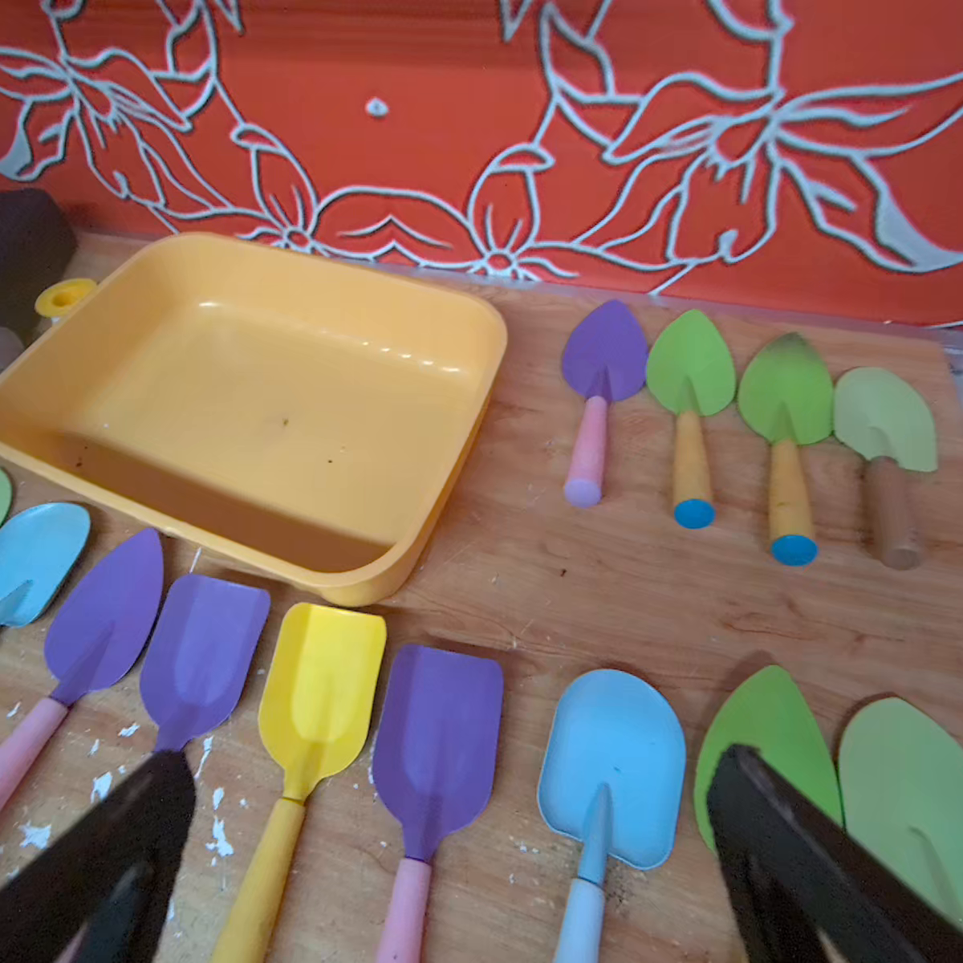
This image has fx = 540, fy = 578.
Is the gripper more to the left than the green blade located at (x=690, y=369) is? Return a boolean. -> True
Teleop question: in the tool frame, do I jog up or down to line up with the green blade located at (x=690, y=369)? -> Down.
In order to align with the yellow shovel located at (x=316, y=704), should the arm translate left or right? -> Left.
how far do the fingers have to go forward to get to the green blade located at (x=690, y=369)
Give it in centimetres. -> About 39.0 centimetres.
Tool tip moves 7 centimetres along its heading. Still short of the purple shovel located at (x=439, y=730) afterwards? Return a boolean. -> True
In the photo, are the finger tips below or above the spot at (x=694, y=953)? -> Above.
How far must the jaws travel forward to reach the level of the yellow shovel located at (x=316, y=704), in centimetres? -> About 17.3 centimetres.
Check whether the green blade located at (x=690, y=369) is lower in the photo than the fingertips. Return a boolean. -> False.
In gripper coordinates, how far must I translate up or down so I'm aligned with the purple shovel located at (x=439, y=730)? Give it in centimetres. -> 17.9 centimetres down.
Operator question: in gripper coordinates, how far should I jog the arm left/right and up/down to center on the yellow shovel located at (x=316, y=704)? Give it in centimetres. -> 8.5 centimetres left, then 17.9 centimetres down.
